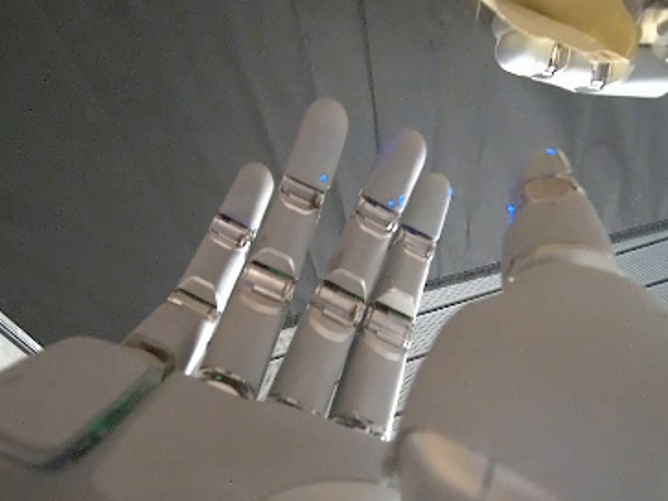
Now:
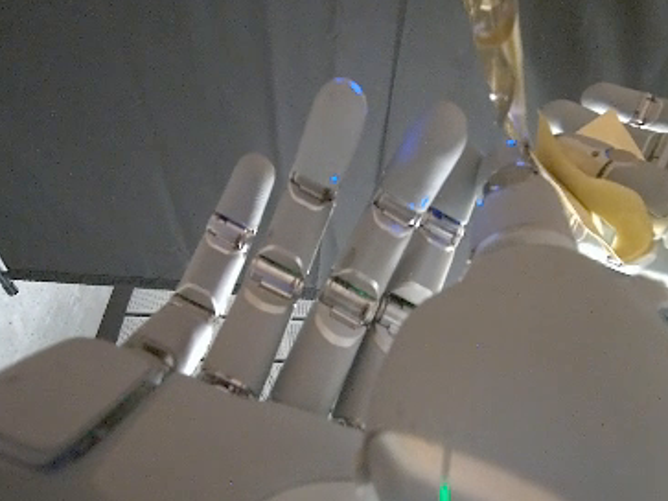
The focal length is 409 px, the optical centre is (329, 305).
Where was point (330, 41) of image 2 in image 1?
[305, 69]
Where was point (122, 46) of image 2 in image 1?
[127, 143]
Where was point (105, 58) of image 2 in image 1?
[115, 158]
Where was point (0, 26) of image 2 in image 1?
[23, 164]
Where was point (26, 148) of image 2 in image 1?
[67, 261]
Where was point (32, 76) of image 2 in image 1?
[58, 197]
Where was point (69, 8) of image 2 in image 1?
[75, 127]
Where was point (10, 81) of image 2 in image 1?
[41, 209]
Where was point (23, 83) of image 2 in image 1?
[52, 206]
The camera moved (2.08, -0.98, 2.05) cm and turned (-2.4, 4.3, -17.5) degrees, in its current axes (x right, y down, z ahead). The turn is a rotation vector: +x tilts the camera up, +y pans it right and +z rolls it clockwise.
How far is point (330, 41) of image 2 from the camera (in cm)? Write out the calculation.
In image 1: (305, 69)
Lens distortion: small, but non-square pixels can throw off triangulation
Depth by eye ≈ 54.2 cm
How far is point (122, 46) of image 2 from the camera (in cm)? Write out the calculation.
In image 1: (127, 143)
Lens distortion: small, but non-square pixels can throw off triangulation
Depth by eye ≈ 54.8 cm
